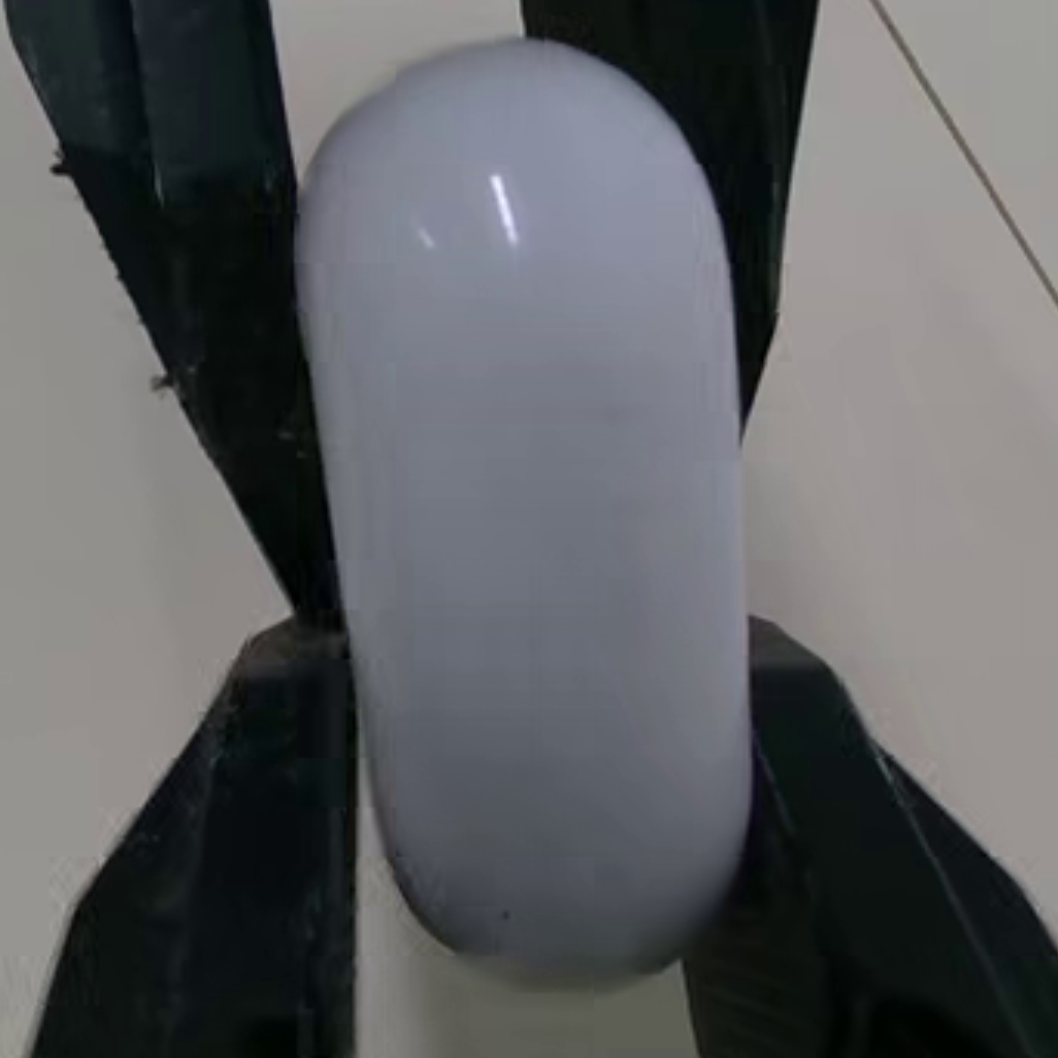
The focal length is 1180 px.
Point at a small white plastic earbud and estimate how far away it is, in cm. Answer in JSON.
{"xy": [515, 292], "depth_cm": 6.0}
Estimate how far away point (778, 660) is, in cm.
7.7
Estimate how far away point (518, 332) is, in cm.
6.0
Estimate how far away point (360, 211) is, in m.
0.063
